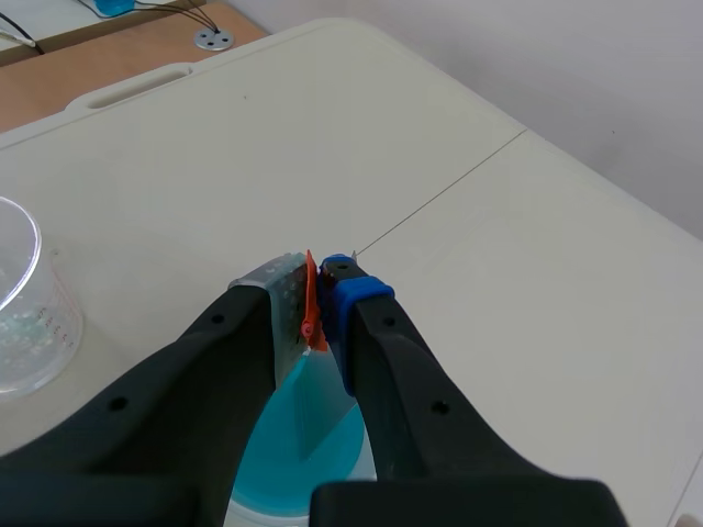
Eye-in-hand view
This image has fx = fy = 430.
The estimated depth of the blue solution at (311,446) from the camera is 229 millimetres.
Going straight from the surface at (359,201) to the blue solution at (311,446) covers 196 millimetres.
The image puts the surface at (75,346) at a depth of 257 millimetres.
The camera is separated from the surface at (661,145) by 485 millimetres.
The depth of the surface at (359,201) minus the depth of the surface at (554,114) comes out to -199 millimetres.
